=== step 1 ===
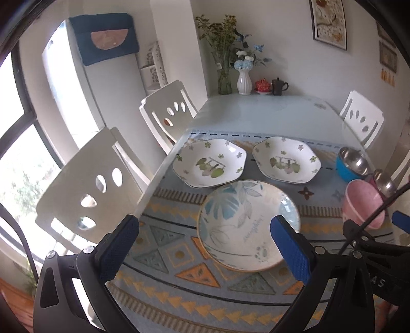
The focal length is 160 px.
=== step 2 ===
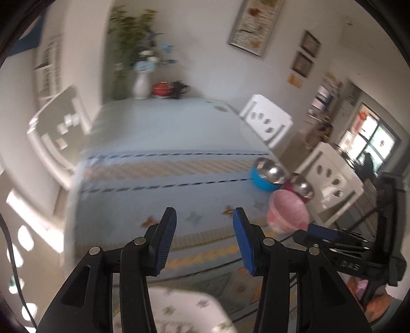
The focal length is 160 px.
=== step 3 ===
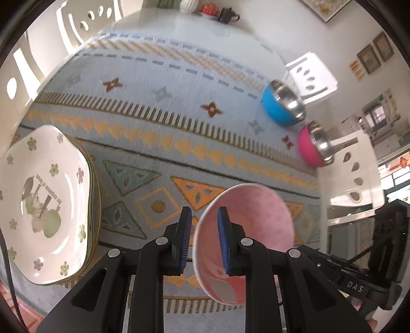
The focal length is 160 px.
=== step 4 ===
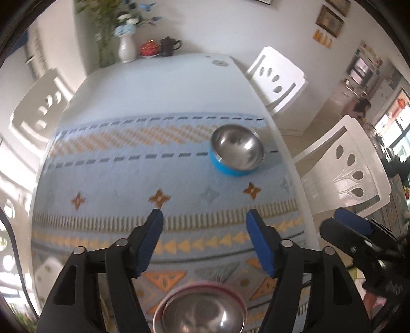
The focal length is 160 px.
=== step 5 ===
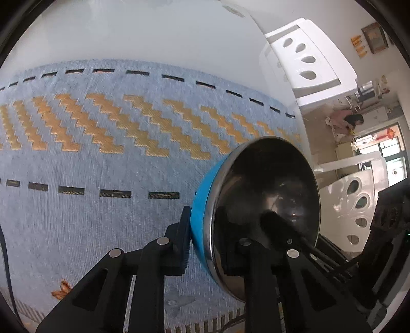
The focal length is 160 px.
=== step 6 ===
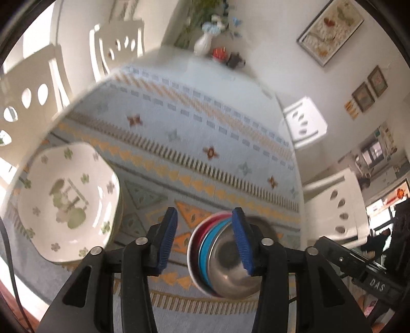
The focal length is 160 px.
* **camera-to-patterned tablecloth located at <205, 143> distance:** 15.1in
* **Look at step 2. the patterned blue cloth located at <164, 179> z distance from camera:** 16.1in
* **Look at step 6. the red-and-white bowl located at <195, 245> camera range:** 7.0in
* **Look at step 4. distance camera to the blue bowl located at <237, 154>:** 13.5in
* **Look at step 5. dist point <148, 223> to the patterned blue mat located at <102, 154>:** 2.6in
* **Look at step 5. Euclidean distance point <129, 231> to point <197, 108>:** 5.1in
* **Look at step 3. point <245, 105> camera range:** 12.6in
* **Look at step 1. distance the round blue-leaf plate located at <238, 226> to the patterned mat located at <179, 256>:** 5.1in
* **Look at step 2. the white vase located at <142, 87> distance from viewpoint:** 27.8in
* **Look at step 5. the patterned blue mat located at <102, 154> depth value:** 4.3in
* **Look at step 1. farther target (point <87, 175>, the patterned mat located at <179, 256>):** point <87, 175>
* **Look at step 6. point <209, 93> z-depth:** 20.6in
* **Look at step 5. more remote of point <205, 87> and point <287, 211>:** point <205, 87>
